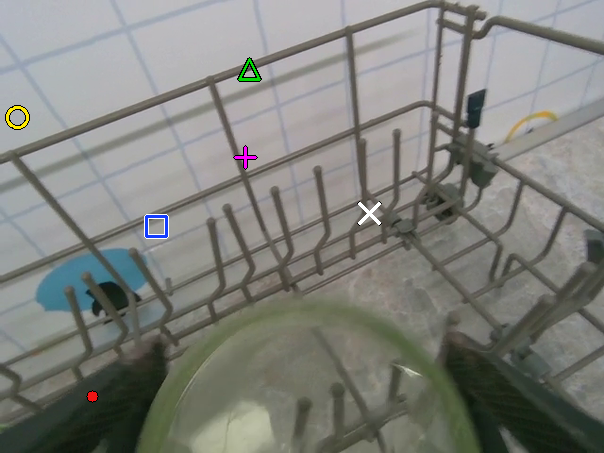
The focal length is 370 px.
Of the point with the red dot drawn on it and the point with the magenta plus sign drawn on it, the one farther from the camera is the point with the magenta plus sign drawn on it.
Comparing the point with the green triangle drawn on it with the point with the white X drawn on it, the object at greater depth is the point with the white X drawn on it.
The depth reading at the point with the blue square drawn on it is 29.7 cm.
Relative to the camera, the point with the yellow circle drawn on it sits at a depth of 21.8 cm.
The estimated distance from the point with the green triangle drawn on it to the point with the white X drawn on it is 15.7 cm.
